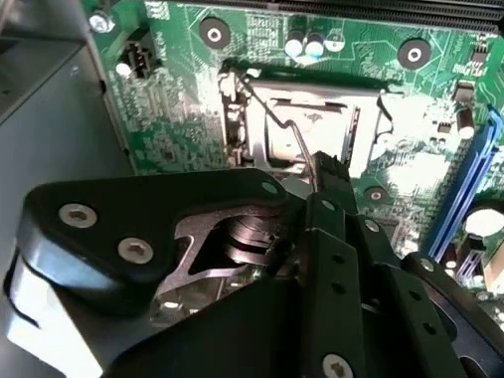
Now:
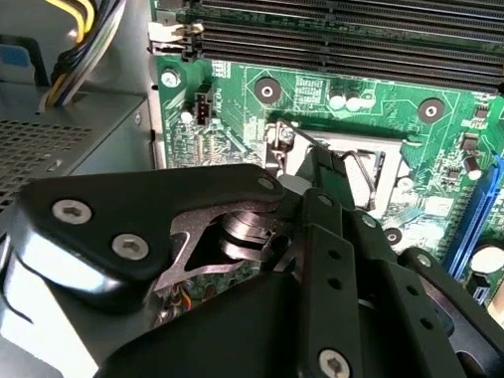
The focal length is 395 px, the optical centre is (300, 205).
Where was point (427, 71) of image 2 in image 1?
[407, 5]
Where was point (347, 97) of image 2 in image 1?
[307, 41]
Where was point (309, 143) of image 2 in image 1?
[270, 96]
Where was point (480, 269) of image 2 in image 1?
[476, 231]
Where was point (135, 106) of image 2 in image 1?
[70, 56]
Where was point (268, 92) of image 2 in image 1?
[216, 35]
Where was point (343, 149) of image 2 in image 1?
[311, 103]
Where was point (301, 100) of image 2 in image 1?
[256, 44]
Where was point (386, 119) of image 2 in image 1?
[359, 65]
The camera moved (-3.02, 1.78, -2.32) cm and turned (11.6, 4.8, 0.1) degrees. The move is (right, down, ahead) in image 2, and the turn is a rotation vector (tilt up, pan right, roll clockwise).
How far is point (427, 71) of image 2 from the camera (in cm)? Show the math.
Match in image 1: (407, 5)
Lens distortion: small
Corrected for the turn = (407, 5) rotated by (-11.6, -4.8, -0.1) degrees = (365, 100)
Shift in x = 365 - 427 = -62 px
Pixels from centre = 365 - 300 = 65 px
Depth = (focal length * move right - pixels from centre * move ahead) / shift = (395 * (-3.02) - 65 * (-2.32)) / (-62) = (-1192.9 - (-150.8)) / (-62) = -1042.1 / (-62) = 16.8 cm
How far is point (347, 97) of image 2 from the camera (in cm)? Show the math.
Match in image 1: (307, 41)
Lens distortion: small
Corrected for the turn = (307, 41) rotated by (-11.6, -4.8, -0.1) degrees = (274, 128)
Shift in x = 274 - 347 = -73 px
Pixels from centre = 274 - 300 = -26 px
Depth = (focal length * move right - pixels from centre * move ahead) / shift = (395 * (-3.02) - (-26) * (-2.32)) / (-73) = (-1192.9 - 60.32) / (-73) = -1253.22 / (-73) = 17.2 cm
